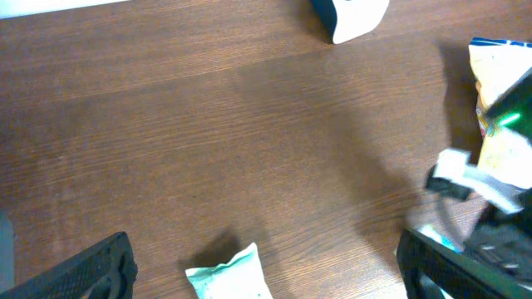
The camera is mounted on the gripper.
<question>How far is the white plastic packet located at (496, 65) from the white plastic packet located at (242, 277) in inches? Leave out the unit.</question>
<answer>18.3</answer>
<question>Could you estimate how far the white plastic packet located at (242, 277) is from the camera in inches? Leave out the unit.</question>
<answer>11.5</answer>
